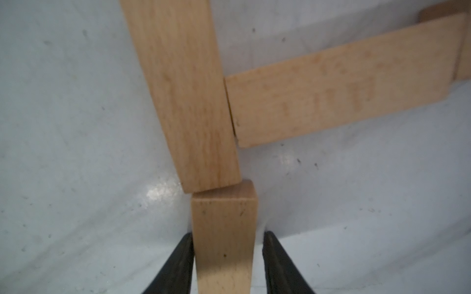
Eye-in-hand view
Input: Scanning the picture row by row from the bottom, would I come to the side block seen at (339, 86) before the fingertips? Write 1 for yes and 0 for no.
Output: 0
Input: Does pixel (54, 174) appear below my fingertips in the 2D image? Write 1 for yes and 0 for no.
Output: 0
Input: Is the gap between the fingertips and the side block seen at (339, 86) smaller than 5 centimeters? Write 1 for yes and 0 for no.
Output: 0
